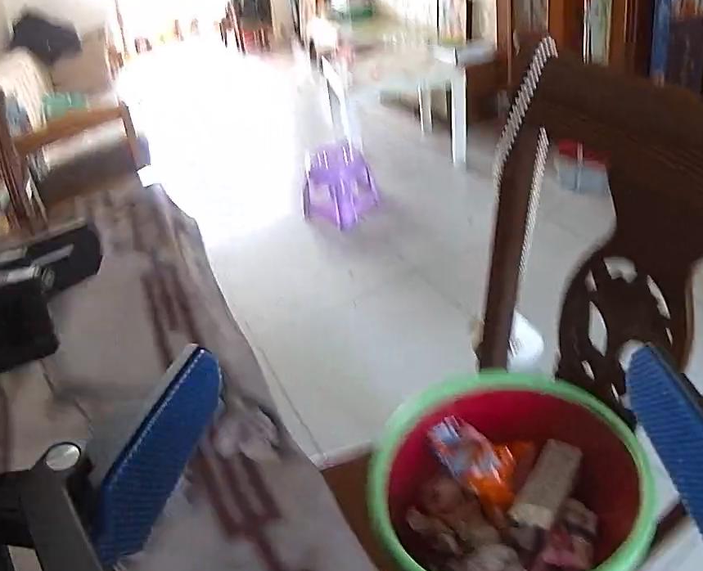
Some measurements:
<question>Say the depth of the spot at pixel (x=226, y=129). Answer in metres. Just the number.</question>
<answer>2.942</answer>
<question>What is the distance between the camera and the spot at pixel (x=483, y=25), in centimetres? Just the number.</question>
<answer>240.6</answer>
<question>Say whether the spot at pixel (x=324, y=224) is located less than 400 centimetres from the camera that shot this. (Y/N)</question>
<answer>Y</answer>
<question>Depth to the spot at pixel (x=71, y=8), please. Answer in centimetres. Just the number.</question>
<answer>279.3</answer>
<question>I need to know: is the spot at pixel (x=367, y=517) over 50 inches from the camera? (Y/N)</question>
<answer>N</answer>
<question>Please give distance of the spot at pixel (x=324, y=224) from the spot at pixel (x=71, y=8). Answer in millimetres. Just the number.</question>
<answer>2686</answer>
